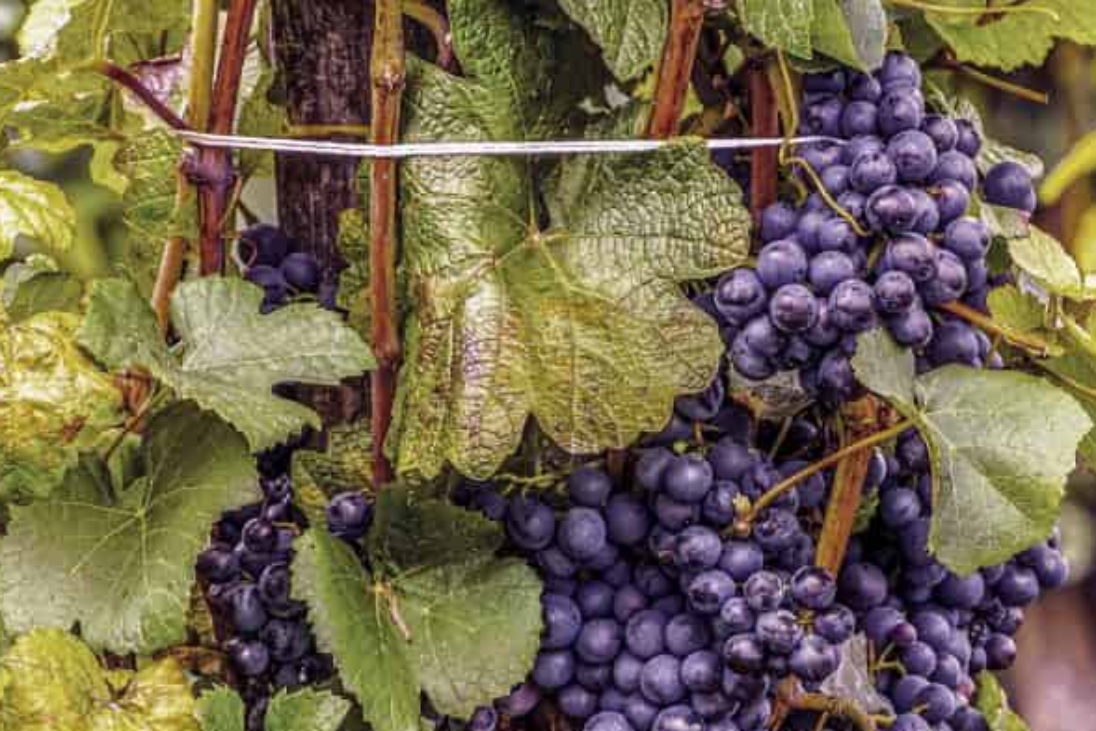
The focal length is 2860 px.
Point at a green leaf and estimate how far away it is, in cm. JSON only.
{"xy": [548, 292], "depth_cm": 84.8}
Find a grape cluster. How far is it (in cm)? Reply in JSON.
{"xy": [869, 237], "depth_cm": 83.2}
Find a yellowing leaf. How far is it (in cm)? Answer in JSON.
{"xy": [19, 389], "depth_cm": 82.9}
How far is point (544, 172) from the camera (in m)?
0.867
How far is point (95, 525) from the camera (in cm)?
86.0
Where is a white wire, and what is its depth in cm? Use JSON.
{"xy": [467, 146], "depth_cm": 83.8}
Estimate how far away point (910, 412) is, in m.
0.833
